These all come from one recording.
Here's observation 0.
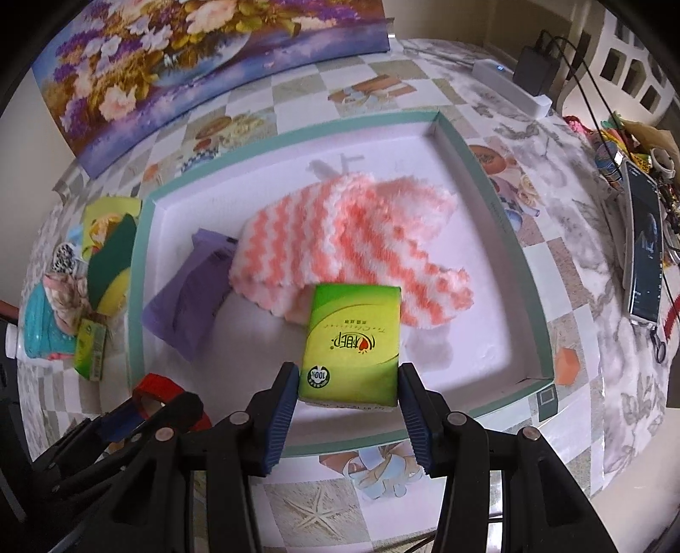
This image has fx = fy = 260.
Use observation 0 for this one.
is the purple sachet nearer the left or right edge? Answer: left
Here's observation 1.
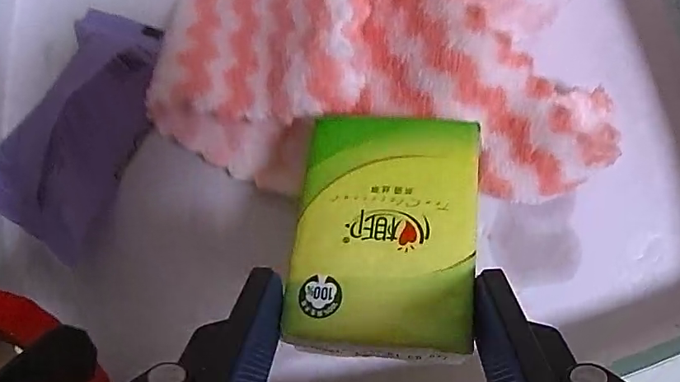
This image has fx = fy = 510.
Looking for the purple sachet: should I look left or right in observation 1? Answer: left
